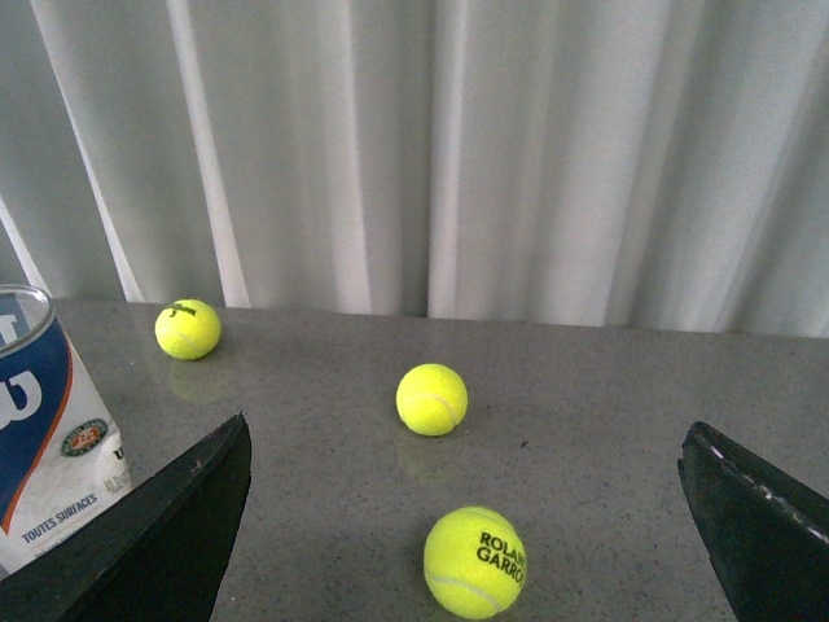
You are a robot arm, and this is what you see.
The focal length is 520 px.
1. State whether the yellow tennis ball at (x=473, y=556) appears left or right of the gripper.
Right
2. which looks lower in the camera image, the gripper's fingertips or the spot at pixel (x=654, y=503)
The spot at pixel (x=654, y=503)
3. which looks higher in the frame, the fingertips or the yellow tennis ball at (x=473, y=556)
The fingertips
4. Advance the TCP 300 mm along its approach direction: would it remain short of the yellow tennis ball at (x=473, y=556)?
No
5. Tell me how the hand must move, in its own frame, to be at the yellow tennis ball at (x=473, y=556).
Right by 28 mm, down by 215 mm, forward by 124 mm
